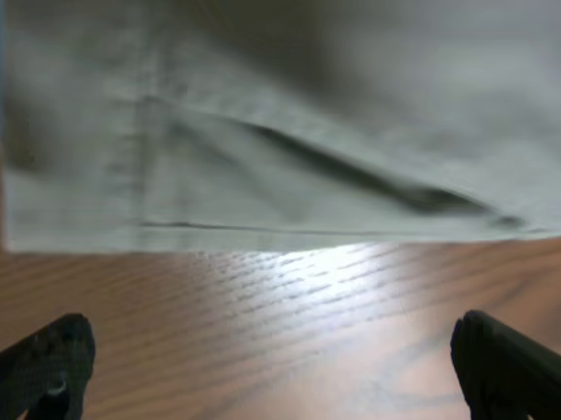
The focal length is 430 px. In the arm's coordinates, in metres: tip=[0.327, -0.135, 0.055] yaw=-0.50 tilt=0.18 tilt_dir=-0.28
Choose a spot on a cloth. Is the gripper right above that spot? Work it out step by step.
Cloth: at (269, 97)
Where the gripper would land: (241, 205)
Error right in the picture ≈ 0.011 m
Error up in the picture ≈ 0.039 m
Picture right, in the arm's axes = (cos(yaw), sin(yaw)) = (cos(-0.50), sin(-0.50)) = (0.878, -0.479)
Picture up, in the arm's axes = (-sin(yaw), cos(yaw)) = (0.479, 0.878)
Move = error right * picture right + error up * picture up = 0.011 * (0.878, -0.479) + 0.039 * (0.479, 0.878) = (0.028, 0.029) m
New position = tip + move = (0.327, -0.135) + (0.028, 0.029) = (0.355, -0.106) m
Length of the move = sqrt(0.028^2 + 0.029^2) = 0.040 m
Lined up (within 0.02 m)? 0.040 >= 0.02, so no
